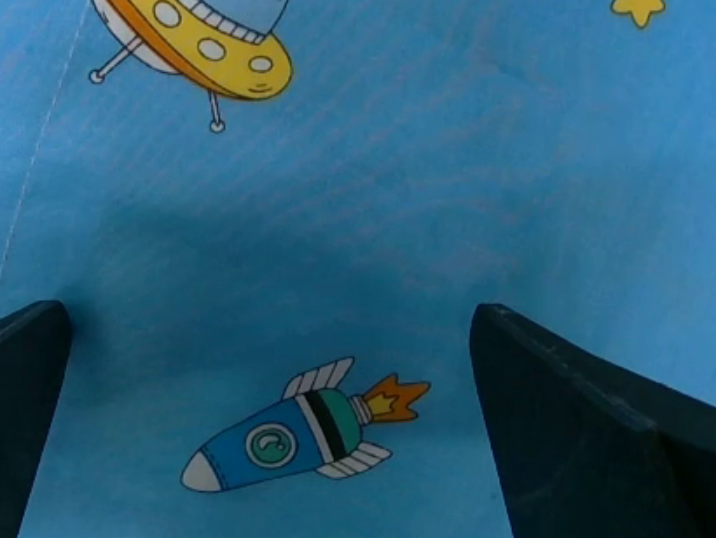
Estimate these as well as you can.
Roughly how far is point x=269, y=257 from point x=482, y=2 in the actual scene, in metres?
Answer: 0.071 m
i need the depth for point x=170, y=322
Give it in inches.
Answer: 5.9 in
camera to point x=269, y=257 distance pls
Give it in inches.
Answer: 5.9 in
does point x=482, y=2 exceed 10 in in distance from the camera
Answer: No
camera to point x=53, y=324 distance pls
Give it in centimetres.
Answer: 13.5 cm
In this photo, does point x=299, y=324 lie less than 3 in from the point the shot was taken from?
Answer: No
